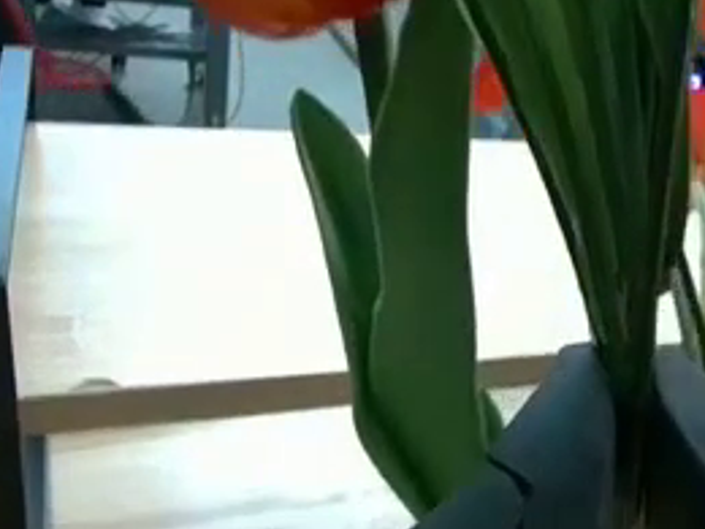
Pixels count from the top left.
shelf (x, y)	(220,278)
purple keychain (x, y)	no purple keychain in this image
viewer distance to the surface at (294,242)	0.327 meters
